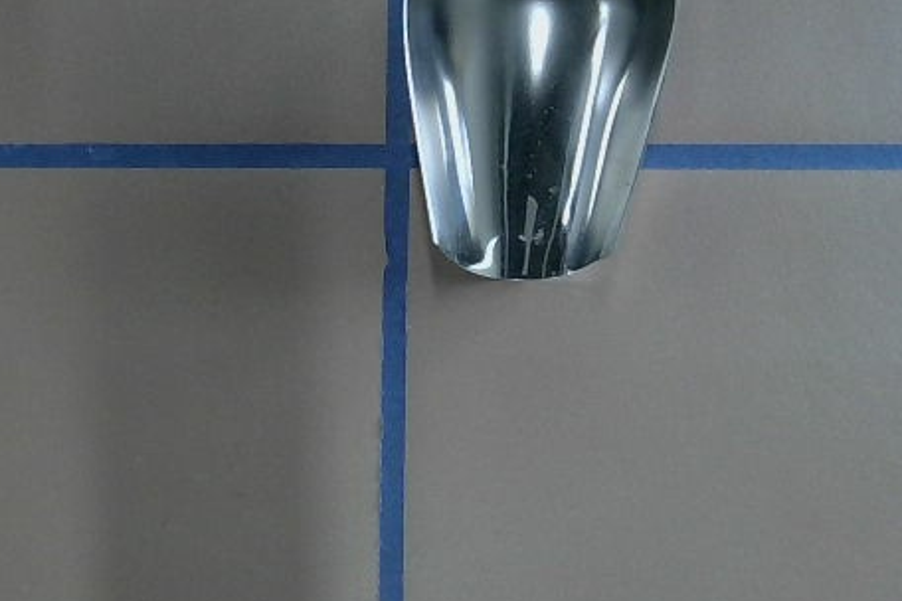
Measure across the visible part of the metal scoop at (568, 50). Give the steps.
Physical size ~ 9.3 cm
Endpoints: (406, 50), (667, 50)
Apparent size = 667 - 406 = 261 px
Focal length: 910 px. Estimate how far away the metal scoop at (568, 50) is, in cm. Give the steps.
Depth = focal length * physical size / apparent size = 910 * 9.3 / 261 = 32.4 cm
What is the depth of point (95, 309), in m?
0.375
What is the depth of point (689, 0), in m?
0.361
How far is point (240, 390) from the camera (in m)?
0.372
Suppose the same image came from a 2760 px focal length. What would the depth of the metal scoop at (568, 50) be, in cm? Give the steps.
Depth = focal length * physical size / apparent size = 2760 * 9.3 / 261 = 98.3 cm
